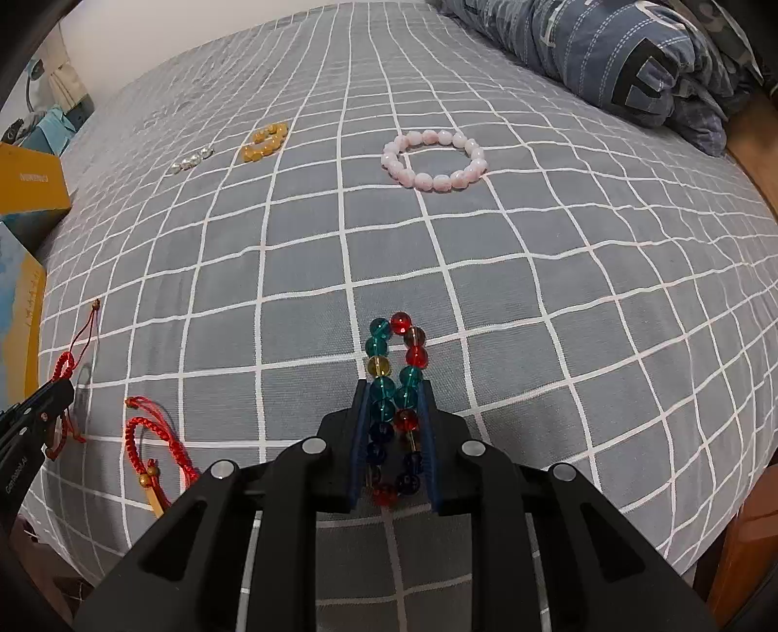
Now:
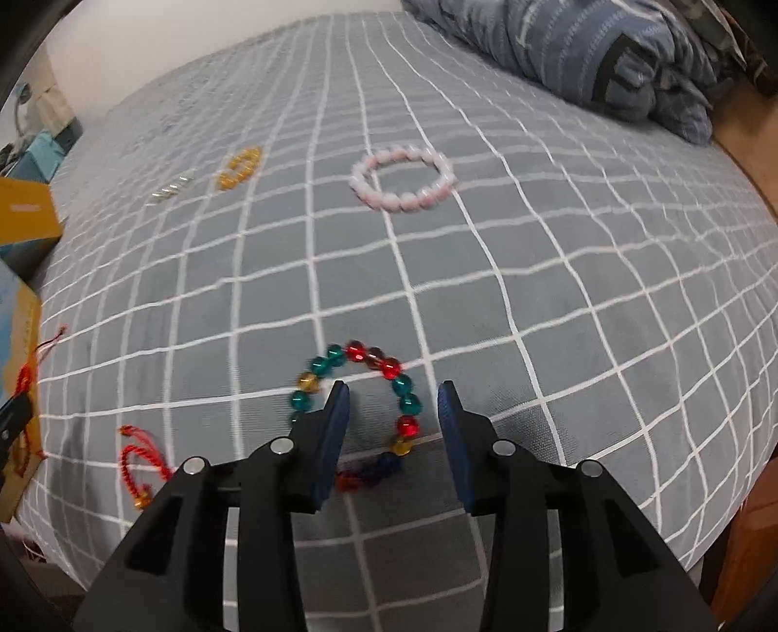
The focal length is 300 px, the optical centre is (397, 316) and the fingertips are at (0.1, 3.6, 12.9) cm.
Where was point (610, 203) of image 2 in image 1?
[631, 202]
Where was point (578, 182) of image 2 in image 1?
[601, 178]
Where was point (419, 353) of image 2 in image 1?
[455, 328]
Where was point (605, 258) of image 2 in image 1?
[627, 251]
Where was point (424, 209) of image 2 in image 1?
[456, 190]
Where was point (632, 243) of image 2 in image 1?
[652, 240]
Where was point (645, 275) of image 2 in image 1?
[663, 271]
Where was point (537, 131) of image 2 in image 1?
[561, 127]
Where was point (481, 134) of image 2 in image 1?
[508, 125]
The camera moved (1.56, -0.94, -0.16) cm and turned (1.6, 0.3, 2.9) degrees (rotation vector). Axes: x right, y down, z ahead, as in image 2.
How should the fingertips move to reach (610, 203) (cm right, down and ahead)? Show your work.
In image 1: (631, 202)
Lens distortion: too large to triangulate
Depth ~ 18.0 cm
Right of the camera ~ 16.8 cm
Down from the camera ~ -8.9 cm
From the fingertips = (right, down, depth) - fingertips = (16.8, -8.9, 18.0) - (0.1, 3.6, 12.9) = (16.7, -12.5, 5.1) cm
Is that point where the fingertips would close? no
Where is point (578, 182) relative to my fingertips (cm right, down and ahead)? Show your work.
In image 1: (601, 178)
Lens distortion: too large to triangulate
Depth ~ 19.0 cm
Right of the camera ~ 14.5 cm
Down from the camera ~ -10.7 cm
From the fingertips = (right, down, depth) - fingertips = (14.5, -10.7, 19.0) - (0.1, 3.6, 12.9) = (14.4, -14.3, 6.1) cm
Is that point where the fingertips would close? no
